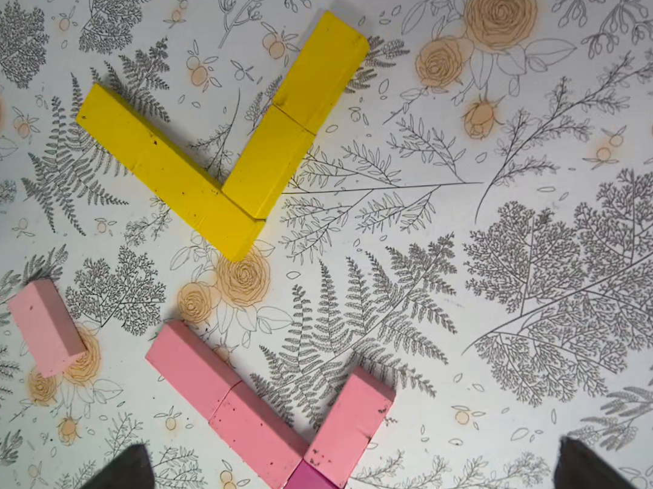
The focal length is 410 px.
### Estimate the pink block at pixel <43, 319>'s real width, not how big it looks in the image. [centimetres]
Close to 3.6 cm.

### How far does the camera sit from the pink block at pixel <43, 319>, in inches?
I'd say 11.7 in.

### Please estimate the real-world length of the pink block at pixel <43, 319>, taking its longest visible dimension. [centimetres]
It's about 6.4 cm long.

